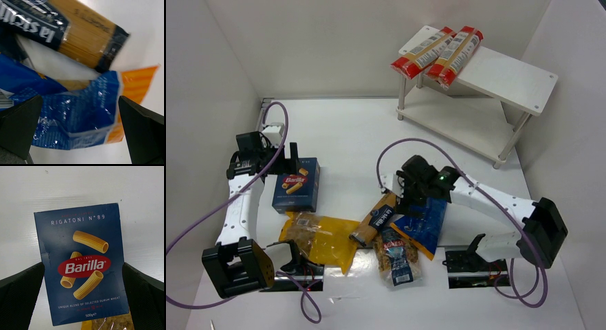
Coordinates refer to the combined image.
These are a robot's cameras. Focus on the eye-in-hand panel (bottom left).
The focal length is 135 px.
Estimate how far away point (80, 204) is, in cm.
28.9
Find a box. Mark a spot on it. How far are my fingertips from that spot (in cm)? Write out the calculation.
Where the fingertips would meet: at (82, 264), depth ≈ 14.9 cm
Box: at (81, 234), depth ≈ 21.6 cm
Forward = object depth - fingertip depth = 21.6 - 14.9 = 6.7 cm
Right of the fingertips ≈ -0.5 cm
Down from the fingertips ≈ -4.0 cm
Distance = √(forward² + right² + down²) = √(6.7² + (-0.5)² + (-4.0)²) = 7.8 cm
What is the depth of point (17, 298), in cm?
9.6
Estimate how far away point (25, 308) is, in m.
0.107
